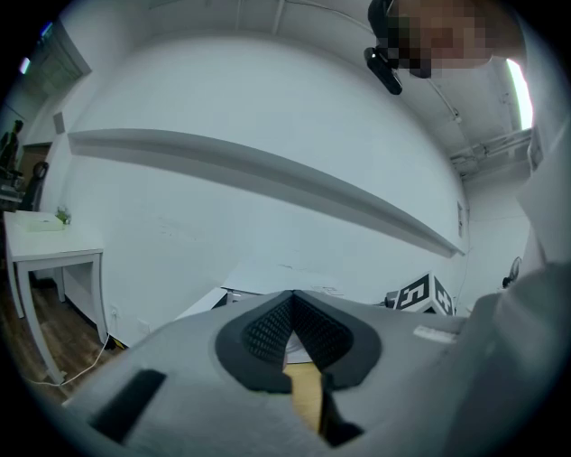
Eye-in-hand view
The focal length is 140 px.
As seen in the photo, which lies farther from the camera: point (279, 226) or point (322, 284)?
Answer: Point (279, 226).
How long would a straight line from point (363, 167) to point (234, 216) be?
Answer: 80.0 centimetres.
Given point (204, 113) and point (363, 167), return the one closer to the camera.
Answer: Point (204, 113).
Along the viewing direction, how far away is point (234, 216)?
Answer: 68.6 centimetres.
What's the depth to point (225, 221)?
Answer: 67.6 centimetres.
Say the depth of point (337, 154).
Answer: 66.8 centimetres.
